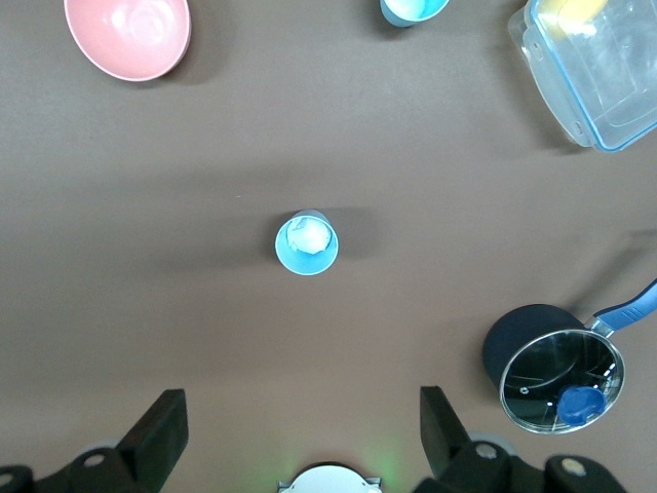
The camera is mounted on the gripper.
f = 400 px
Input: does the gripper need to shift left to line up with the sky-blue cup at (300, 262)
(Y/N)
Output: Y
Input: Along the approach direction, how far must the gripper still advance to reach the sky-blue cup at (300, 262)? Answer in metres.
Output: 0.367 m
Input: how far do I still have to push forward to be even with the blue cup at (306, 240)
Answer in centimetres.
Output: 38.5 cm
